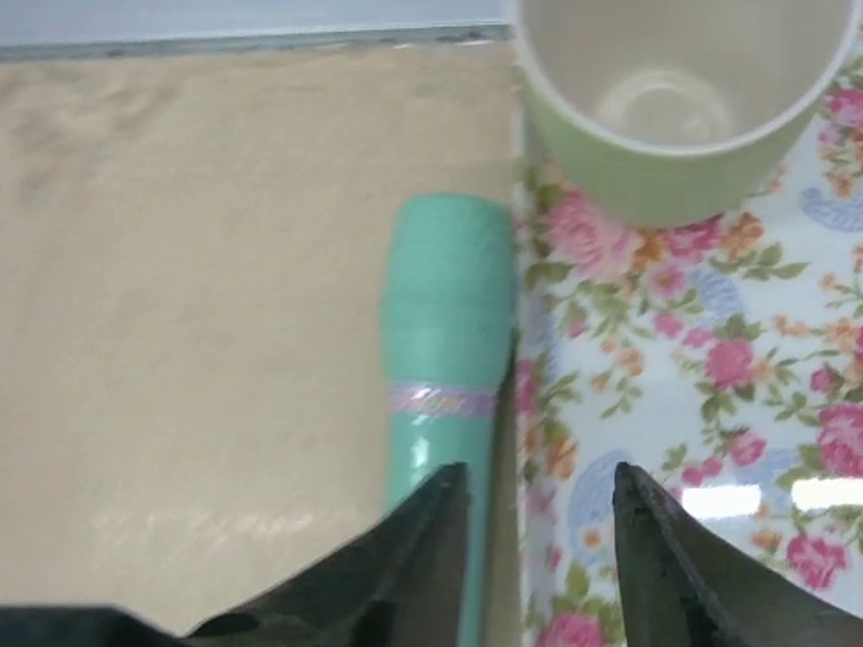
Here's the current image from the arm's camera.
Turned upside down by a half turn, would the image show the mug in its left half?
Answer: Yes.
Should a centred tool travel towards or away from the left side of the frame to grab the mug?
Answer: Away from.
